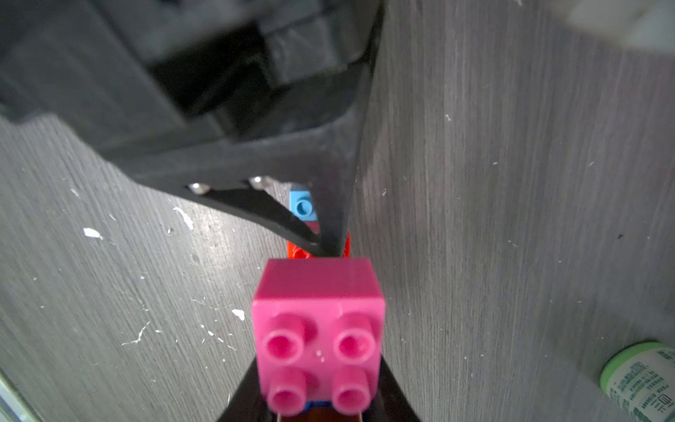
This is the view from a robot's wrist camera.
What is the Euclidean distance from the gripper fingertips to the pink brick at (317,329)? 4.4 centimetres
